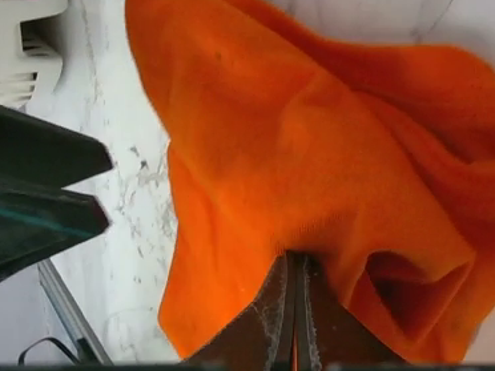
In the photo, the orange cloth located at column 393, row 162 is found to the right of the gripper.
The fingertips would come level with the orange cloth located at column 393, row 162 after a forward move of 0.7 inches.
